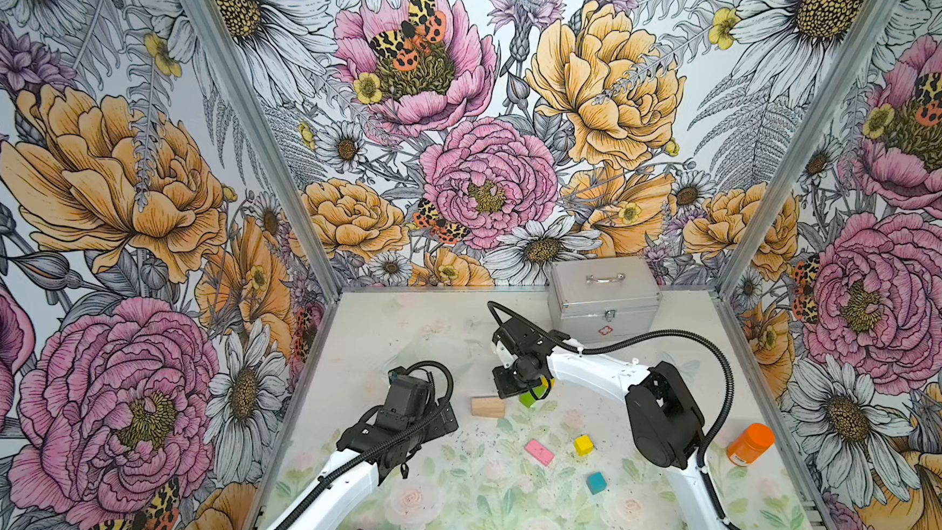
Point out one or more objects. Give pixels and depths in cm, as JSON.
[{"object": "pink rectangular block", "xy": [544, 456], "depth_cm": 90.6}, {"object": "natural wood block", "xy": [479, 406], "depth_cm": 94.9}, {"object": "orange cup", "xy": [750, 445], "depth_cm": 83.1}, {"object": "teal cube", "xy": [596, 482], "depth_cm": 86.8}]
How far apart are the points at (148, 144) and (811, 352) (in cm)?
131.8
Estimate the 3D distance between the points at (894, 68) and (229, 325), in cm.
132.1
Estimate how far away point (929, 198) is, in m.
0.666
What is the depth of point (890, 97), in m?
0.730
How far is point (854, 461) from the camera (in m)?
0.814
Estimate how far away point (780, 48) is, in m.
0.802
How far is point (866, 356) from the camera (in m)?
0.784
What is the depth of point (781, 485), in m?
0.871
